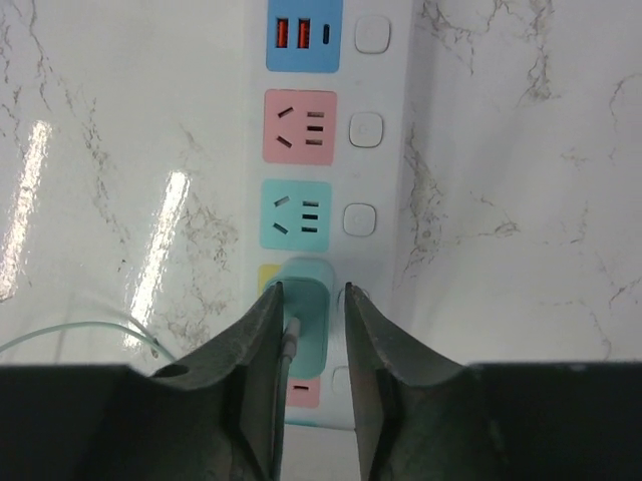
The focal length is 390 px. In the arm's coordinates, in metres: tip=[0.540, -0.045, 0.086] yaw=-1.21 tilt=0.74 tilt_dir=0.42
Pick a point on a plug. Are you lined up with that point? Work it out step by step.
Plug: at (311, 341)
Going straight down, the gripper lands at: (315, 291)
Offset right in the image ≈ -0.001 m
Offset up in the image ≈ -0.020 m
Image right, in the arm's axes = (cos(yaw), sin(yaw)) = (cos(-1.21), sin(-1.21)) = (0.353, -0.936)
Image up, in the arm's axes = (-sin(yaw), cos(yaw)) = (0.936, 0.353)
Move = offset right × image right + offset up × image up = -0.001 × (0.353, -0.936) + (-0.020) × (0.936, 0.353) = (-0.019, -0.006) m
Target = tip + move = (0.540, -0.045) + (-0.019, -0.006) = (0.521, -0.051) m
Length of the move = √((-0.019)² + (-0.006)²) = 0.01992 m
Lined up (within 0.02 m)? 0.01992 < 0.02, so yes
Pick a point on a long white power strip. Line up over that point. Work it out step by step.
Long white power strip: at (386, 90)
Going straight down, the gripper lands at: (315, 291)
Offset right in the image ≈ 0.032 m
Offset up in the image ≈ 0.084 m
Image right, in the arm's axes = (cos(yaw), sin(yaw)) = (cos(-1.21), sin(-1.21)) = (0.353, -0.936)
Image up, in the arm's axes = (-sin(yaw), cos(yaw)) = (0.936, 0.353)
Move = offset right × image right + offset up × image up = 0.032 × (0.353, -0.936) + 0.084 × (0.936, 0.353) = (0.090, 0.000) m
Target = tip + move = (0.540, -0.045) + (0.090, 0.000) = (0.630, -0.045) m
Length of the move = √(0.090² + 0.000²) = 0.090 m
Lined up to begin with (within 0.02 m)? 0.090 ≥ 0.02, so no
